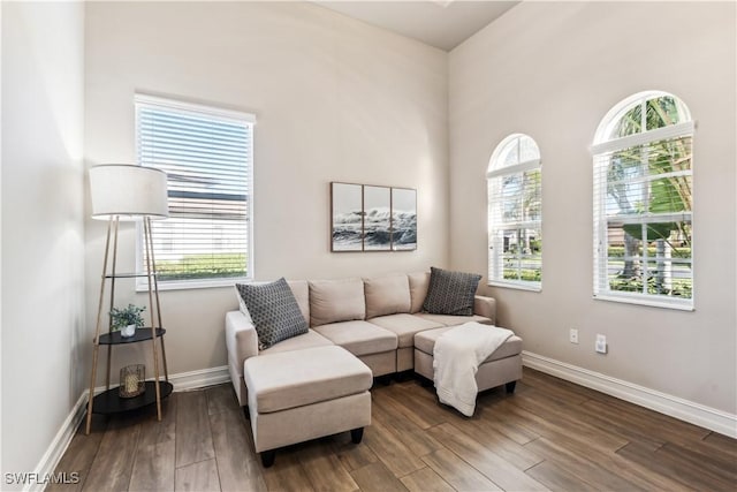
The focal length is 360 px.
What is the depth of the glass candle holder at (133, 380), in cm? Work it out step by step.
Edge pixels: (132, 364), (132, 397)
True size ≈ 23.7 cm
Size in pixels = 397 - 364 = 33 px
Depth = focal length · true size / size in pixels = 360 · 23.7 / 33 = 258.5 cm
